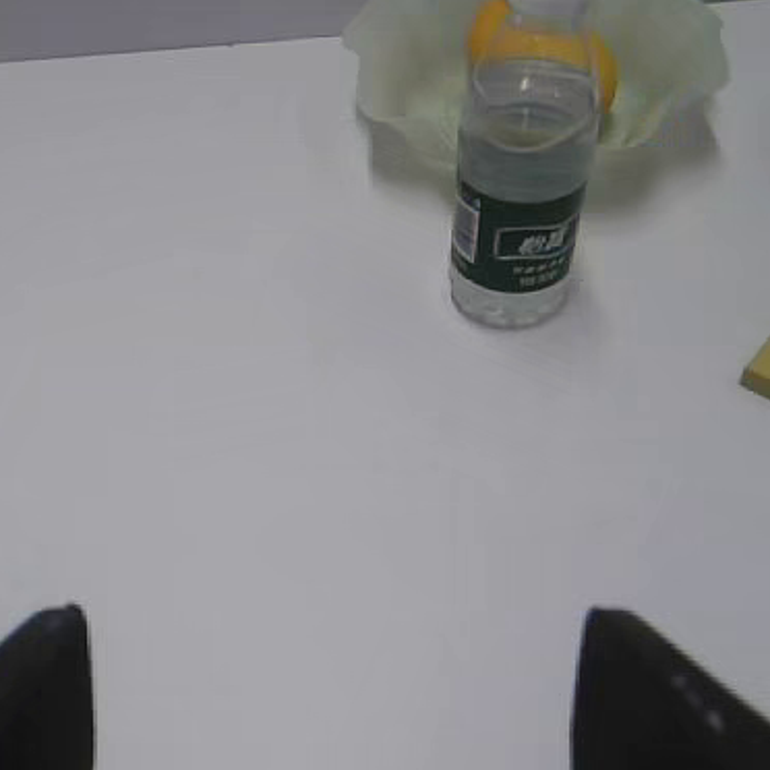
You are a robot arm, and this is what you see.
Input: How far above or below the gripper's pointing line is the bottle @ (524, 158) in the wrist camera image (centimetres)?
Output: 1.7 cm up.
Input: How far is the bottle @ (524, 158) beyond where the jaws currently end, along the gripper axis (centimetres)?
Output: 33.4 cm.
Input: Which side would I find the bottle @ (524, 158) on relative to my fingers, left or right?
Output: Right.
